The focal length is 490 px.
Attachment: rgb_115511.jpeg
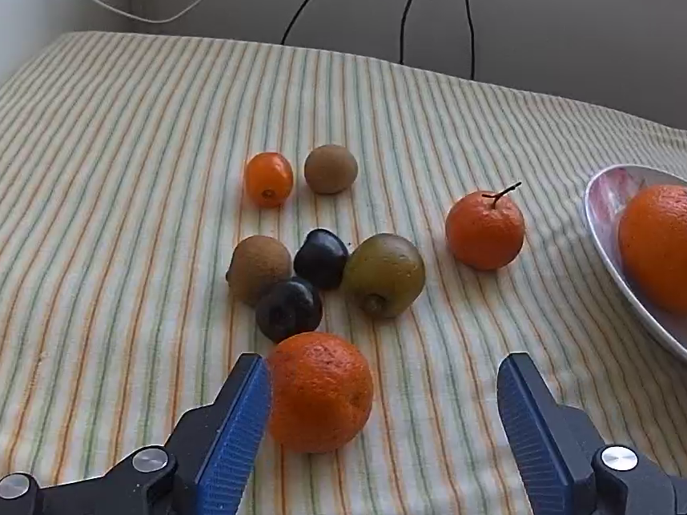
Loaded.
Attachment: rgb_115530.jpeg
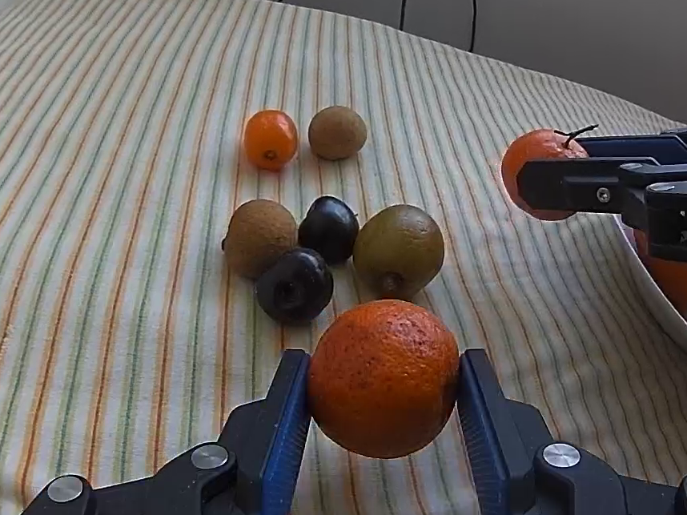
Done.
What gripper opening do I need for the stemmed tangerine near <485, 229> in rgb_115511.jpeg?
Roughly 38 mm
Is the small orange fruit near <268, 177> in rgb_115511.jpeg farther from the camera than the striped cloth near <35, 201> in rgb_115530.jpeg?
Yes
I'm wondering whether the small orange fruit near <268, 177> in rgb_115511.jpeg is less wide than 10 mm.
No
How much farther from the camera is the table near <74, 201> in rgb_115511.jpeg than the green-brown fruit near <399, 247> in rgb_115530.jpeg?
39 mm
